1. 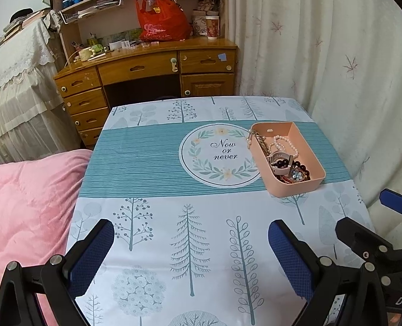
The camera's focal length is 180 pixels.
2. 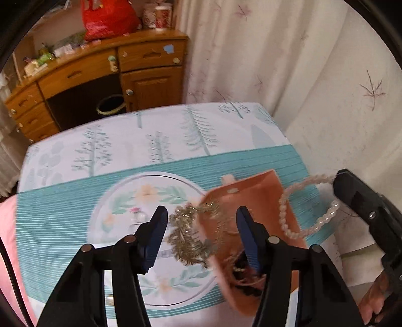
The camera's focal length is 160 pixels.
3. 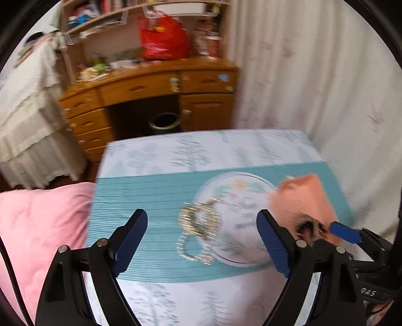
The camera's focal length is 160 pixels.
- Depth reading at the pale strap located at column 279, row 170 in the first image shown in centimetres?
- Maybe 34.0 cm.
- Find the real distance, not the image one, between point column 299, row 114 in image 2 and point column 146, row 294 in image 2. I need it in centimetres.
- It comes to 42.8 cm.
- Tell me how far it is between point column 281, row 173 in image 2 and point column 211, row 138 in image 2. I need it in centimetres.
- Best guess: 15.2 cm.
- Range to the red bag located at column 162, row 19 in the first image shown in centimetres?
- Estimated at 82.2 cm.
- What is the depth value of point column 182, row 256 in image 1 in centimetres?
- Maybe 26.4 cm.
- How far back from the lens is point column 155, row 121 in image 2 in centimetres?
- Approximately 29.2 cm.
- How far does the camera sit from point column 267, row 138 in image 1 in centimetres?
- The depth is 44.5 cm.
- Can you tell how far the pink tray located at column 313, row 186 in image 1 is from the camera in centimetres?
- The camera is 32.5 cm from the pink tray located at column 313, row 186 in image 1.
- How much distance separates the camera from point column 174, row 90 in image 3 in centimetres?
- 80.3 cm from the camera.
